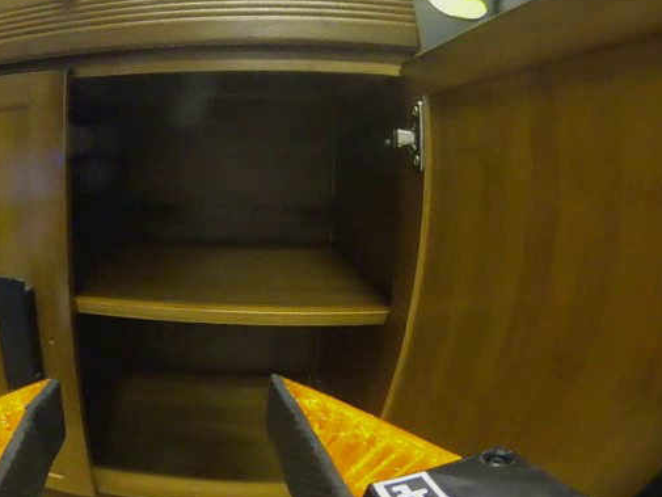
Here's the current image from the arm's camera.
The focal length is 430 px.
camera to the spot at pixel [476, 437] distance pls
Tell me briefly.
8.6 inches or so.
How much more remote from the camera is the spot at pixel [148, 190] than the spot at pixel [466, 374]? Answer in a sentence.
I'd say 14.2 inches.
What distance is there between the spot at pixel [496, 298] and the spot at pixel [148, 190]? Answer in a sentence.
They're about 21.8 inches apart.
